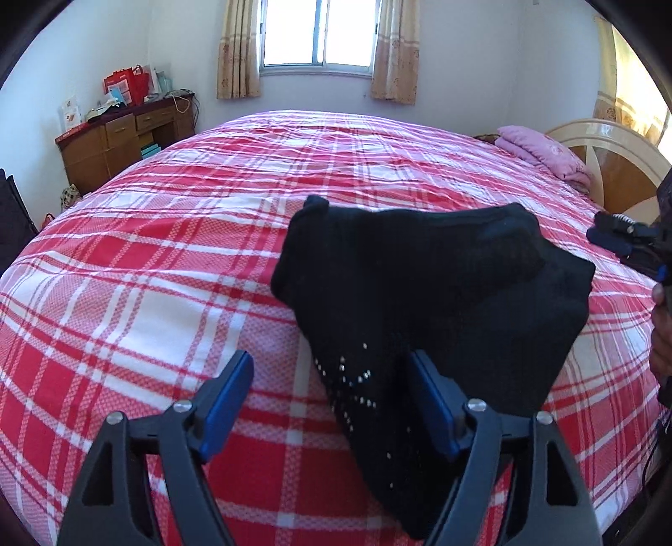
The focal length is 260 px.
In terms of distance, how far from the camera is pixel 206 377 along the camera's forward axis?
109 millimetres

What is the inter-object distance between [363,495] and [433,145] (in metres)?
0.816

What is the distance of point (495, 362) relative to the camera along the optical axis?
0.367 ft

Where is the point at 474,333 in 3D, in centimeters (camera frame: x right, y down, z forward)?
(7.9, 2.5, 12.2)

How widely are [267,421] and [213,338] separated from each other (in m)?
0.052

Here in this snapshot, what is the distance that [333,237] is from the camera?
0.125 m

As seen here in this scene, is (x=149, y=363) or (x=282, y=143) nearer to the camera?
(x=149, y=363)

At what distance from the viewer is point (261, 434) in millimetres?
98

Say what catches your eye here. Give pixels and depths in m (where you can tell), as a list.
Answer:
- red plaid bed (147,273): 0.141 m
- black pants (420,286): 0.127 m
- wooden desk (118,143)
- wooden headboard (609,160)
- pink pillow (542,151)

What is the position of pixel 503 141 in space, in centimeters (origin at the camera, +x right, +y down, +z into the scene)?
(103.4, -85.9, 107.4)

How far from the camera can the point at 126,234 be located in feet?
0.575

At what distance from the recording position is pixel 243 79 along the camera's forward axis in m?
1.490

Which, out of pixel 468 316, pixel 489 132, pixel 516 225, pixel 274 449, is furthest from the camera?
pixel 489 132

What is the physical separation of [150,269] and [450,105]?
7.899ft

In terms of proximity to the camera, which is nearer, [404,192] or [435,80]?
[404,192]

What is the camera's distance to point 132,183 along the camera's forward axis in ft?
0.857

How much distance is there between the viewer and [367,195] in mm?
278

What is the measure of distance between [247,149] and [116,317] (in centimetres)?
38.6
